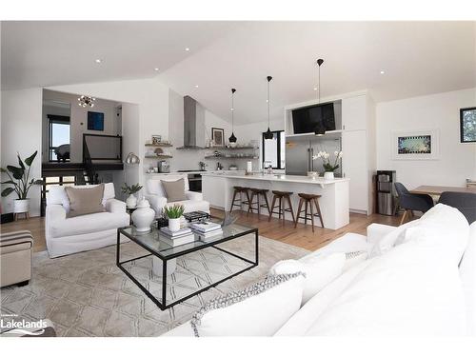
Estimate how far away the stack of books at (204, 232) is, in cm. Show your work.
Opposite edges: (192, 230), (222, 228)
True size ≈ 31.2 cm
Apparent size = √((222 - 192)² + (230 - 228)²) = 30 px
Focal length ≈ 240 px
Depth = focal length × true size / apparent size = 240 × 31.2 / 30 = 249.6 cm
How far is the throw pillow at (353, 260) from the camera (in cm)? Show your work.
Opposite edges: (342, 268), (367, 254)
True size ≈ 16.0 cm
Apparent size = √((367 - 342)² + (268 - 254)²) = 29 px
Depth = focal length × true size / apparent size = 240 × 16.0 / 29 = 132.4 cm
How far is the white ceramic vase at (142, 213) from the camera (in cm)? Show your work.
Opposite edges: (144, 198), (143, 232)
True size ≈ 36.3 cm
Apparent size = √((144 - 143)² + (232 - 198)²) = 34 px
Depth = focal length × true size / apparent size = 240 × 36.3 / 34 = 256.2 cm
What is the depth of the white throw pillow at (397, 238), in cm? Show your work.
Opposite edges: (369, 251), (419, 222)
True size ≈ 32.2 cm
Apparent size = √((419 - 369)² + (251 - 222)²) = 58 px
Depth = focal length × true size / apparent size = 240 × 32.2 / 58 = 133.2 cm
